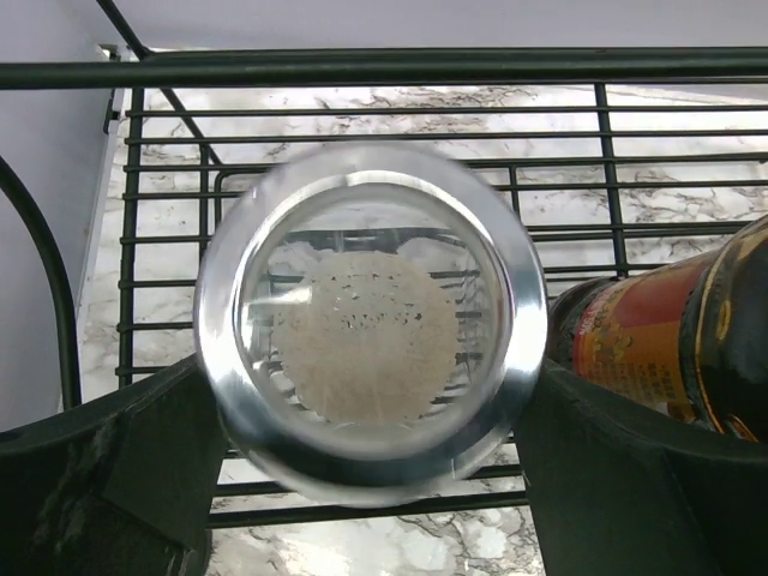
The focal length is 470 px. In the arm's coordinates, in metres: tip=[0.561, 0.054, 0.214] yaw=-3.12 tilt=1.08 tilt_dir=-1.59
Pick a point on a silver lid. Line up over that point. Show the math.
Silver lid: at (361, 462)
Where the gripper would land: (367, 352)
Error right in the picture ≈ -0.003 m
Error up in the picture ≈ -0.027 m
Picture right, in the arm's axes = (cos(yaw), sin(yaw)) = (cos(-3.12), sin(-3.12)) = (-1.000, -0.022)
Picture up, in the arm's axes = (-sin(yaw), cos(yaw)) = (0.022, -1.000)
Move = error right × picture right + error up × picture up = -0.003 × (-1.000, -0.022) + (-0.027) × (0.022, -1.000) = (0.002, 0.027) m
Goal = tip + move = (0.561, 0.054) + (0.002, 0.027) = (0.563, 0.081) m
Distance to move = √(0.002² + 0.027²) = 0.027 m
Lined up before moving (within 0.02 m)? 0.027 ≥ 0.02, so no
